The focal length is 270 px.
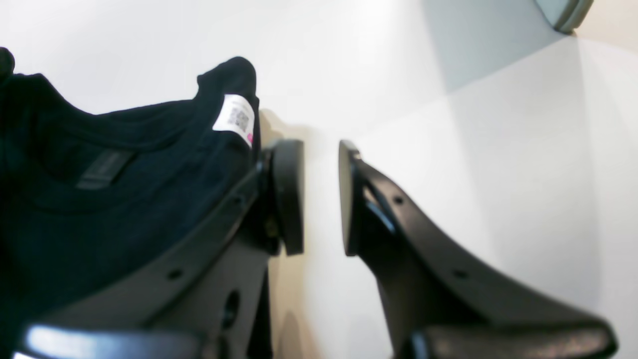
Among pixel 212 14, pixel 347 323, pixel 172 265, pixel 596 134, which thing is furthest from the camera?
pixel 212 14

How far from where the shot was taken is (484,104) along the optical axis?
0.795 ft

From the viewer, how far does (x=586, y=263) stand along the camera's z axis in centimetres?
17.5

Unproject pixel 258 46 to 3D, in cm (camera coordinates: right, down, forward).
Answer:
(-6.6, -14.5, 29.5)

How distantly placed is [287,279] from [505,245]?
148 mm

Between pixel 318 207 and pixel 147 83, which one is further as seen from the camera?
pixel 147 83

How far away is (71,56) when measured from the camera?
0.30 metres

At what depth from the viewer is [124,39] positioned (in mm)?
311

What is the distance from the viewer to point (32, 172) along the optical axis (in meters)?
0.21

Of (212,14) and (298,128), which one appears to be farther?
(212,14)

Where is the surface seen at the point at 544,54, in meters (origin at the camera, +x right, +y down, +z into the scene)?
(0.223, -0.125, 0.268)

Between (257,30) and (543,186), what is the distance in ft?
1.02

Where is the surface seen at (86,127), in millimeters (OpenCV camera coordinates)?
(-198, -45, 230)

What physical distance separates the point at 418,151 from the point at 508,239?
0.09 meters

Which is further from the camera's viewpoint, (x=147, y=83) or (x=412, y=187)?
(x=147, y=83)

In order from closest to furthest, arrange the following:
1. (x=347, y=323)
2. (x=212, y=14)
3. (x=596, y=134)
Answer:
(x=347, y=323) < (x=596, y=134) < (x=212, y=14)

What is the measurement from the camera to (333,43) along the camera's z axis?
11.47 inches

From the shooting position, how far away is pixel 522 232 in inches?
7.37

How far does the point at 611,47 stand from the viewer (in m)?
0.27

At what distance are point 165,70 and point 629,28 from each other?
489 mm

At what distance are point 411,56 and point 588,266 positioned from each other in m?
0.22

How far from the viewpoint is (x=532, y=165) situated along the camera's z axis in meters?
0.21
